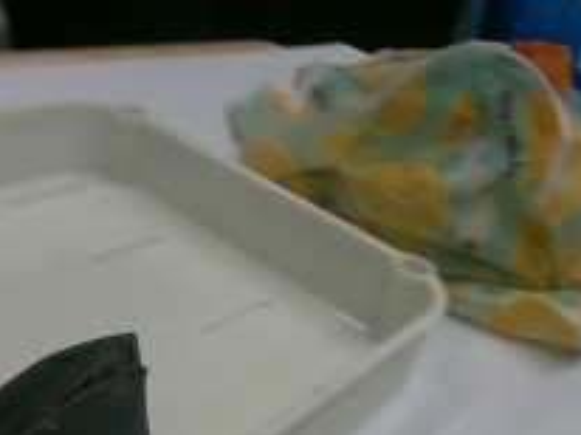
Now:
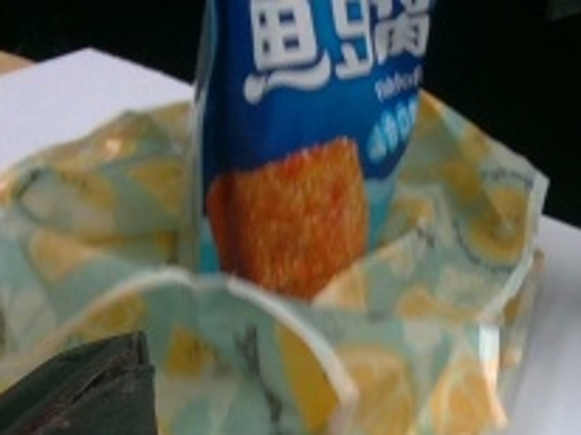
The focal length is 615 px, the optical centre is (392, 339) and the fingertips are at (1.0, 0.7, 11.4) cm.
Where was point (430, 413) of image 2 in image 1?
out of view
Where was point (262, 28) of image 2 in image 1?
out of view
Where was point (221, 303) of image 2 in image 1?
[495, 65]
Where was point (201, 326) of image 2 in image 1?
[478, 83]
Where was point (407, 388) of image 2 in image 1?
out of view
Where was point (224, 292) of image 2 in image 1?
[500, 56]
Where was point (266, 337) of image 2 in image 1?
[520, 93]
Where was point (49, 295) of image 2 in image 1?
[363, 90]
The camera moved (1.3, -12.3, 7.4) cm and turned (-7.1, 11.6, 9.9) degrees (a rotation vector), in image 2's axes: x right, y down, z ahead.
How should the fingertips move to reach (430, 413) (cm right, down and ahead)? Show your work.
Same point in image 1: out of view, so can't triangulate
Depth by eye ≈ 18.2 cm
Right of the camera = (x − centre x) × depth ÷ focal length = (430 − 392) × 18.2 ÷ 615 = 1.1 cm
Down from the camera = (y − centre y) × depth ÷ focal length = (413 − 339) × 18.2 ÷ 615 = 2.2 cm
From the fingertips = (right, down, depth) − fingertips = (1.1, 2.2, 18.2) − (1.0, 0.7, 11.4) = (0.1, 1.5, 6.8) cm
Is that point where the fingertips would close? no
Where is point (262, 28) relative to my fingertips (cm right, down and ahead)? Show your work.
Same point in image 1: out of view, so can't triangulate
Depth by eye ≈ 18.4 cm
Right of the camera = (x − centre x) × depth ÷ focal length = (262 − 392) × 18.4 ÷ 615 = -3.9 cm
Down from the camera = (y − centre y) × depth ÷ focal length = (28 − 339) × 18.4 ÷ 615 = -9.3 cm
From the fingertips = (right, down, depth) − fingertips = (-3.9, -9.3, 18.4) − (1.0, 0.7, 11.4) = (-4.9, -10.0, 7.0) cm
Is that point where the fingertips would close? no
